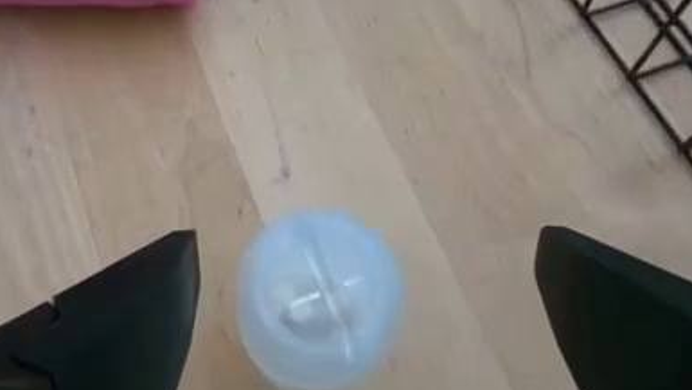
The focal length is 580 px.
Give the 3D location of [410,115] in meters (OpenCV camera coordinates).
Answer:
(0.020, -0.025, 0.187)

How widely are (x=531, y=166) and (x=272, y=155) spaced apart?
80 mm

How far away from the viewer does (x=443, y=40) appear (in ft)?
0.656

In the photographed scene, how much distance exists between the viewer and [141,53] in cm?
18.7

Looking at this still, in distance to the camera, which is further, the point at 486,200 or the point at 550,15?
the point at 550,15

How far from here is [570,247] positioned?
0.324 ft

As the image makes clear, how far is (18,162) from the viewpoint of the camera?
0.168m

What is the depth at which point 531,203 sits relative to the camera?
179 millimetres

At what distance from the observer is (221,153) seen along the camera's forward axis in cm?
17.6

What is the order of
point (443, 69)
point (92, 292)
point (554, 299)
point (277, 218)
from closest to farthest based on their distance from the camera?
point (92, 292), point (554, 299), point (277, 218), point (443, 69)

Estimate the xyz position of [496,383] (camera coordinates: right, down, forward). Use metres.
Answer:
(0.039, 0.049, 0.159)

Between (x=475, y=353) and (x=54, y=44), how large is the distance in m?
0.162

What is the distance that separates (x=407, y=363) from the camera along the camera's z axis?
0.518 feet

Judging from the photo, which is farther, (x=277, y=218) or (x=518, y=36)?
(x=518, y=36)

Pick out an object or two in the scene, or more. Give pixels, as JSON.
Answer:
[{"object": "upright white bottle", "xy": [320, 297]}]

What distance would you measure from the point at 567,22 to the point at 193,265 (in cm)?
16.7

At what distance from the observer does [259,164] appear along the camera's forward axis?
17.6cm

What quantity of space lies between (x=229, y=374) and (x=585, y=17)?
0.551 feet
